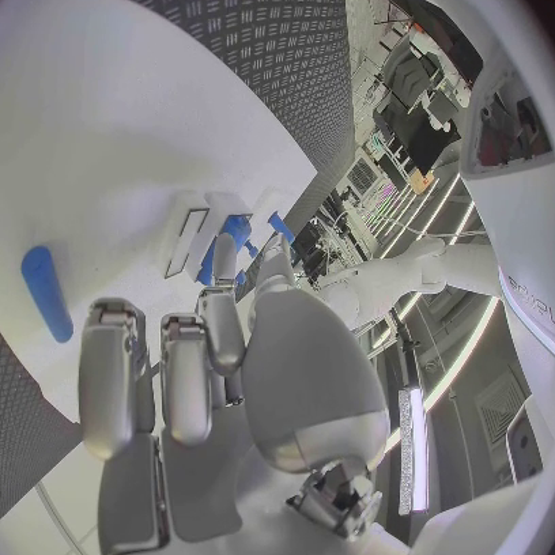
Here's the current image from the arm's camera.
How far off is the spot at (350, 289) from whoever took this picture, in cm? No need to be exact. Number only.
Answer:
37
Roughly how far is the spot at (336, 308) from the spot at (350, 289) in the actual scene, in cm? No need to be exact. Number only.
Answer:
5
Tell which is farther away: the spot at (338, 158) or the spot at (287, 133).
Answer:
spot at (338, 158)
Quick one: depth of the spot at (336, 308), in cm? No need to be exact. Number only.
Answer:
35
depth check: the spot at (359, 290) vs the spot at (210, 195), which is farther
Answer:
spot at (359, 290)
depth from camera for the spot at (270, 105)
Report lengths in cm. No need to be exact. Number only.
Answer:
11
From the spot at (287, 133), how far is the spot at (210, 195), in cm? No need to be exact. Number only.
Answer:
9
